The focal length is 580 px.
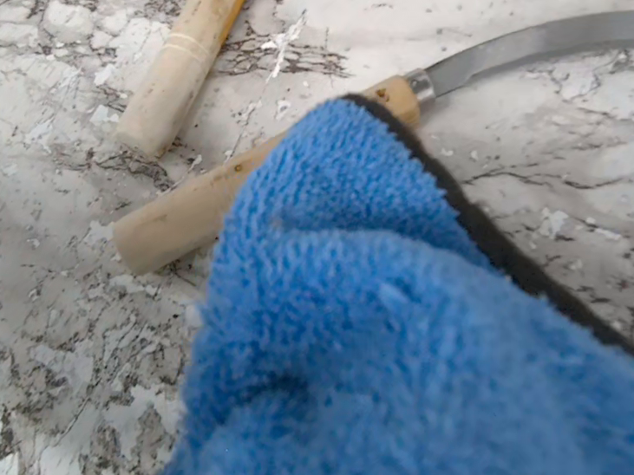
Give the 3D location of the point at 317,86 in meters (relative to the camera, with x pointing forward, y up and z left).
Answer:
(0.256, 0.062, 0.001)

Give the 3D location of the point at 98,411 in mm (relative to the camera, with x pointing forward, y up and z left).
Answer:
(217, -62, 84)

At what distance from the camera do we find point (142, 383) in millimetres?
218

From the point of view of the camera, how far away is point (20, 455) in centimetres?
21.6

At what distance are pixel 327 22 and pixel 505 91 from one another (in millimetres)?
84

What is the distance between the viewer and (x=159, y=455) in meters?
0.208

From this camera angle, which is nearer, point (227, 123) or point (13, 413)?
point (13, 413)

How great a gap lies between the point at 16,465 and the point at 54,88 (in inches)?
6.70

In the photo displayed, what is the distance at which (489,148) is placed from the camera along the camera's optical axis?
231mm

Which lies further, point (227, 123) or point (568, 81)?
point (227, 123)

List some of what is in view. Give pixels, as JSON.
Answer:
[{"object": "rag", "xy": [441, 457]}]

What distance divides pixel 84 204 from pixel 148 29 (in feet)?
0.312

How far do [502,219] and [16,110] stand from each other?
0.782ft

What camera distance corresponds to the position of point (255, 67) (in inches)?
10.46

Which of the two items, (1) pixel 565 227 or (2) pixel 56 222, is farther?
(2) pixel 56 222

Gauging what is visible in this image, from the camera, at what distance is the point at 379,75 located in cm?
25.2

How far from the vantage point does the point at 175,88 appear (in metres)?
0.242

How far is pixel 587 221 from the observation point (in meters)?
0.214
